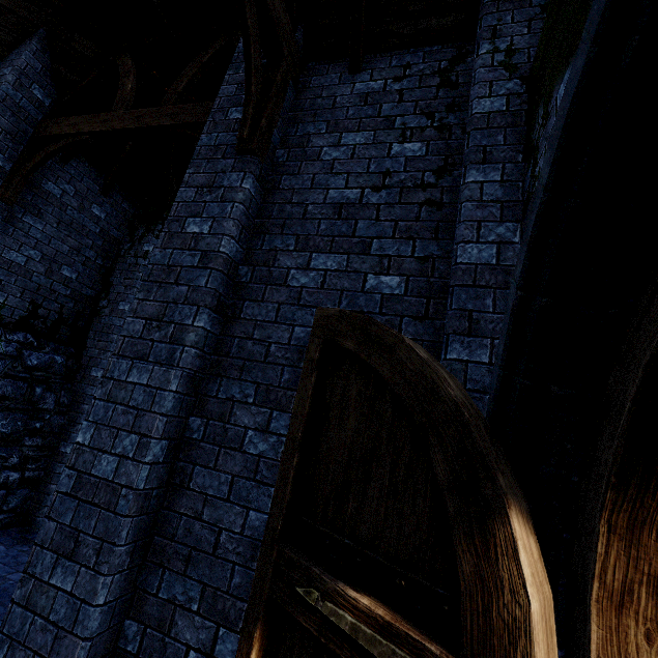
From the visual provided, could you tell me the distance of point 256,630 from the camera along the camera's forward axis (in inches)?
64.4

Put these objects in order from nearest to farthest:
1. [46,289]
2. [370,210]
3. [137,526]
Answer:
[137,526] → [370,210] → [46,289]

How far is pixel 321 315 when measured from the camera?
2.15 meters

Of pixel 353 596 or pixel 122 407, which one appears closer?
pixel 353 596

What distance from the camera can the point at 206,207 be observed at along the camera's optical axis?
11.0 ft

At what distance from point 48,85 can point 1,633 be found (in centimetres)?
809

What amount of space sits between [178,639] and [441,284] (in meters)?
3.29

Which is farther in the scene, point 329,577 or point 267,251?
point 267,251

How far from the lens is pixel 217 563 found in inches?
97.4

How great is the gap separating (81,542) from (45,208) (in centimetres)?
674

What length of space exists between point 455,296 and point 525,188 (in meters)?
0.99

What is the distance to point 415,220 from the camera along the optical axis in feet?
9.91

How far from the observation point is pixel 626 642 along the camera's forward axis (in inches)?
39.8

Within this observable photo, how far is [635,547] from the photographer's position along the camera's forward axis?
1.03 metres

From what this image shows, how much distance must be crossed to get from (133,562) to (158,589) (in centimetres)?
28

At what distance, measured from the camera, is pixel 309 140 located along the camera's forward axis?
370 centimetres

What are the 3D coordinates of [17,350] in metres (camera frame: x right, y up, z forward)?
(-5.73, -0.39, 6.12)

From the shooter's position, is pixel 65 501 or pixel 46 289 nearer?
pixel 65 501

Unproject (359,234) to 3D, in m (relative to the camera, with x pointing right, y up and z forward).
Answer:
(0.29, 0.89, 3.12)

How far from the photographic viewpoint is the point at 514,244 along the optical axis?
7.91 feet

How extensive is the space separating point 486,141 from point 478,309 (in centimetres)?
152

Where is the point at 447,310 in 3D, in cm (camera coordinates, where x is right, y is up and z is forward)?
(89, 14, 248)

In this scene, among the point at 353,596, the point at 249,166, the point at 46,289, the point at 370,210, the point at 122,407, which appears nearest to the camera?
the point at 353,596
